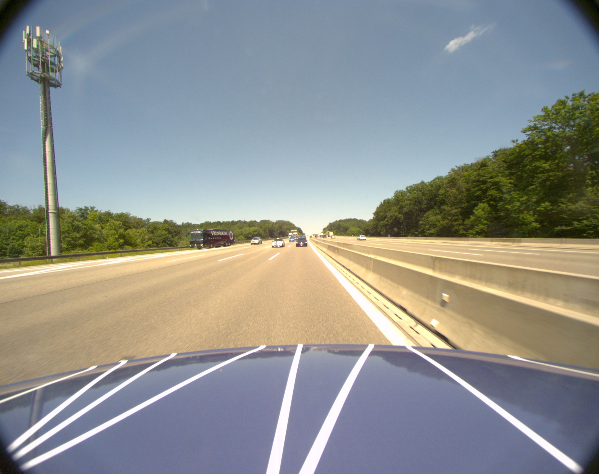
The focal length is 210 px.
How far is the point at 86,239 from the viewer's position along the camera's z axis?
155 ft

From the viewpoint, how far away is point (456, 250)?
19.2 metres

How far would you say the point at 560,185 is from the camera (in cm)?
3749

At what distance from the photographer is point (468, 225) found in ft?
177

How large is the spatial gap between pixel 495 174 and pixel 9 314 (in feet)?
254

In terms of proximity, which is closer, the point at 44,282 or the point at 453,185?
the point at 44,282

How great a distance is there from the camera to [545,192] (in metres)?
39.6

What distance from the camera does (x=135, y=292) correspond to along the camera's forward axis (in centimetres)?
679

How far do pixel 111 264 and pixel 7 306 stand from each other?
1129 cm

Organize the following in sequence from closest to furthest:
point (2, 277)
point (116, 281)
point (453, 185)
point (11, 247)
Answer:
point (116, 281), point (2, 277), point (11, 247), point (453, 185)

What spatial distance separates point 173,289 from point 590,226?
57.1 meters

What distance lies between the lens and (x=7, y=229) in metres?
38.5

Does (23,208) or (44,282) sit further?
(23,208)

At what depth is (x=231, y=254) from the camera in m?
20.7

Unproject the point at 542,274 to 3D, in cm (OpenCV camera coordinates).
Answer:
(918, 132, 798)

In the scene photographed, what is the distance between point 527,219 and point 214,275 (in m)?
55.0

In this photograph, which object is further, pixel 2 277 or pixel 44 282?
pixel 2 277

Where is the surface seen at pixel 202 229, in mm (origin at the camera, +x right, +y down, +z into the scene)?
(-16544, -1652, 35456)

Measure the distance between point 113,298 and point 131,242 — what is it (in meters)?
75.3

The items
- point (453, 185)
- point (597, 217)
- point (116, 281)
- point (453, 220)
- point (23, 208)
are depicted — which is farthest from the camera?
point (23, 208)

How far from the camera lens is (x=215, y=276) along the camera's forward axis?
9.35 metres

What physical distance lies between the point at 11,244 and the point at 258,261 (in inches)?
2151

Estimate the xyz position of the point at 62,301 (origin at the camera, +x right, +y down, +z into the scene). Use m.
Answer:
(-6.82, 1.77, 6.02)
